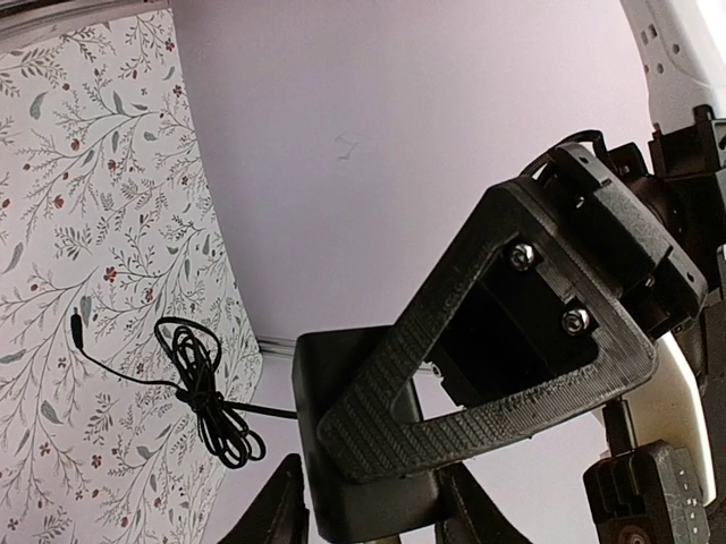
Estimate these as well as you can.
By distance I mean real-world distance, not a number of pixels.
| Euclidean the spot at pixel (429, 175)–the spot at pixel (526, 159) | 14.5 centimeters. |
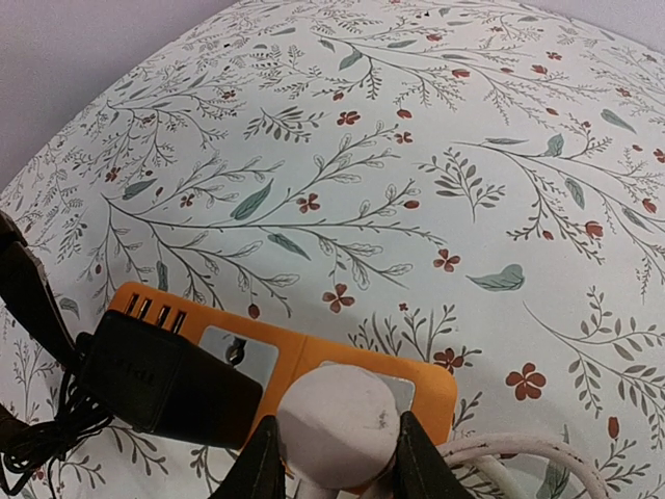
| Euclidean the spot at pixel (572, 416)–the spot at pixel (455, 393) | 6.4 centimeters. |
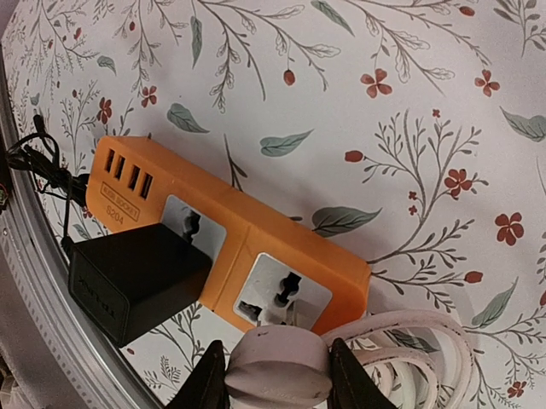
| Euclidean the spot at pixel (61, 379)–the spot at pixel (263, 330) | 39.7 centimeters. |
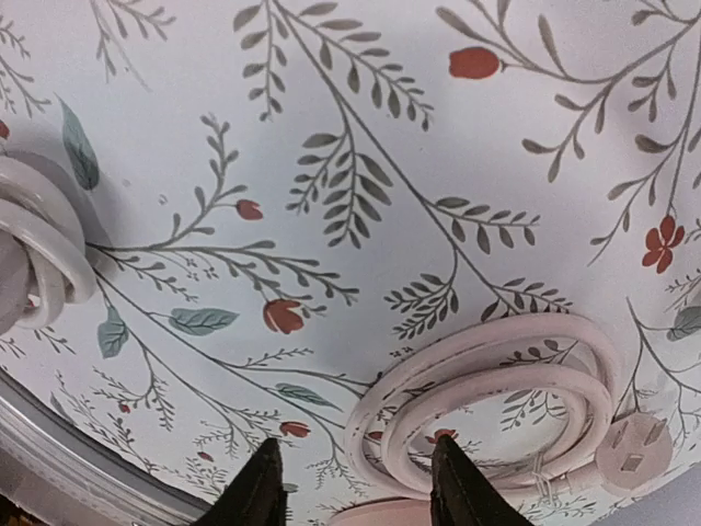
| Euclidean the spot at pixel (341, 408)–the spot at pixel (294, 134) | 9.1 centimeters. |
